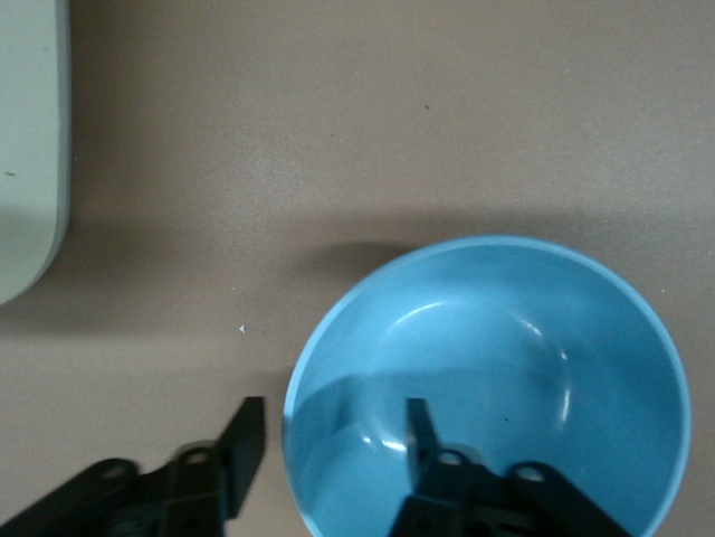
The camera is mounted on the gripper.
Tell me how far into the scene the blue bowl @ [525, 347] sits, measured from the camera.

0.183 metres

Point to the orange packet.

no orange packet in this image

What's the spatial distance between the spot at pixel [177, 394] and the spot at pixel [530, 68]?

0.210 metres

